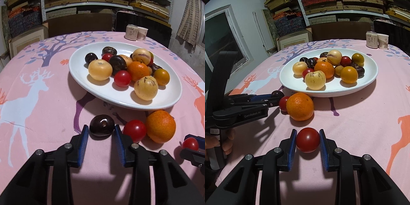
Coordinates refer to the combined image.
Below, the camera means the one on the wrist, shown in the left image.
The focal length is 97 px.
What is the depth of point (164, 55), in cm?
34.1
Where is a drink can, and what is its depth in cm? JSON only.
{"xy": [131, 33], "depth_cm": 38.5}
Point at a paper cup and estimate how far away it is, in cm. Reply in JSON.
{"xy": [142, 33], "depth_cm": 39.4}
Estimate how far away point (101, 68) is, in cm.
15.5
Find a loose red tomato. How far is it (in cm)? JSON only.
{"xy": [134, 130], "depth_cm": 10.5}
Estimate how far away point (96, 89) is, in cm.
16.0
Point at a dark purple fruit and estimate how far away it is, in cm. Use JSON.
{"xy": [101, 127], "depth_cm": 11.3}
